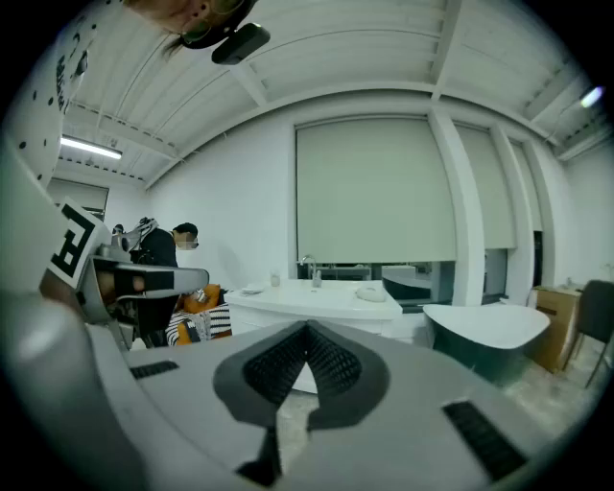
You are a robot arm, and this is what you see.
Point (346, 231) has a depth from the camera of 803 millimeters.
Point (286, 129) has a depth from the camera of 844 millimeters.
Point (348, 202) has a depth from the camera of 783 millimeters.
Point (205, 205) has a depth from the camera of 967 millimeters.
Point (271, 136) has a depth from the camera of 883 millimeters.
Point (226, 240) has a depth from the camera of 921 millimeters.
